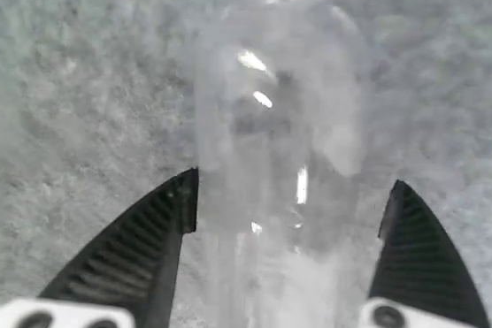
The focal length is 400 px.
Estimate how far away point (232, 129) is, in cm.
12.3
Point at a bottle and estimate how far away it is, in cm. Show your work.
Position in the image: (281, 59)
Opposite edges: (196, 119), (360, 119)
Apparent size = 360 − 196 = 164 px
True size ≈ 5.1 cm
Depth = focal length × true size ÷ apparent size = 400 × 5.1 ÷ 164 = 12.4 cm
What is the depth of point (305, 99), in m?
0.120
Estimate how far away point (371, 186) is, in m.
0.136
